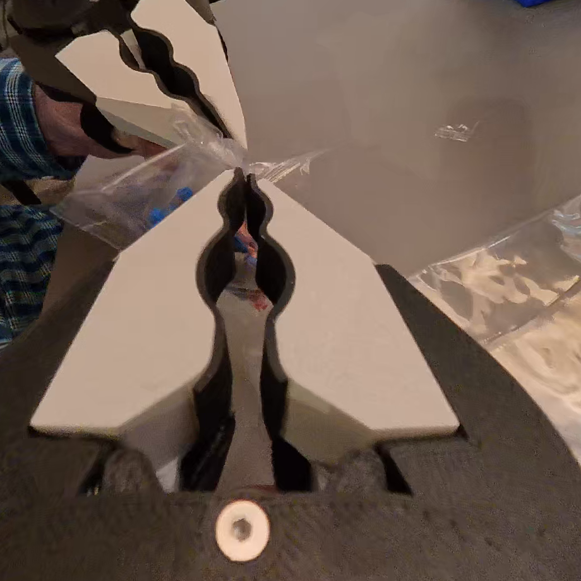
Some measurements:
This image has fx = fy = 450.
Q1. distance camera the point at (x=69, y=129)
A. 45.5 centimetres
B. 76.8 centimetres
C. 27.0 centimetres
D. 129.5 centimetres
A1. C. 27.0 centimetres

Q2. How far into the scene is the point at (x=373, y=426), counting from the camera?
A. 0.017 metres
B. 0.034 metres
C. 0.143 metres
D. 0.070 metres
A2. D. 0.070 metres

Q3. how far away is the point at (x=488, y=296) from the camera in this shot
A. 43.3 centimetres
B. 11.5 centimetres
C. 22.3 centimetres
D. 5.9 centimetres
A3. C. 22.3 centimetres

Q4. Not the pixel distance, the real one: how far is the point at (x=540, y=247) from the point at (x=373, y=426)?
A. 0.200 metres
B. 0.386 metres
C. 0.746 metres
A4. A. 0.200 metres

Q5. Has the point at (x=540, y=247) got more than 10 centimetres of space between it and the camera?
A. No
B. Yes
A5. B. Yes

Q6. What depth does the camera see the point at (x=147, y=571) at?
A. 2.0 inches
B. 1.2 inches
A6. A. 2.0 inches

